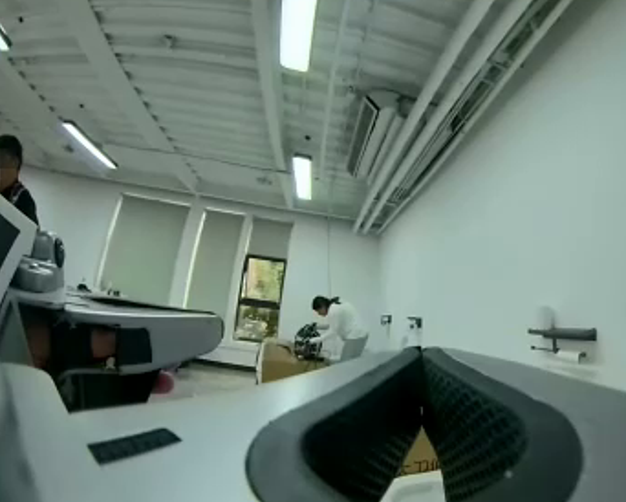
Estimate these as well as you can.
How far would I have to move to get from the point at (180, 193) to the holder at pixel (562, 336) in a straight line?
Answer:
~6.22 m
what is distance of the point at (390, 345) to the camera
Answer:
3.75 m, roughly.
Please determine how far apart the point at (253, 343) and the point at (244, 284) are.
Answer:
I'd say 1.05 m.
Find the distance between the point at (253, 343) and the camera.
Answer:
Close to 5.06 m.
Does the point at (383, 140) lie farther from the camera than the holder at pixel (562, 336)?
Answer:
yes
does the point at (264, 363) exceed 2 m in distance from the camera
Answer:
yes
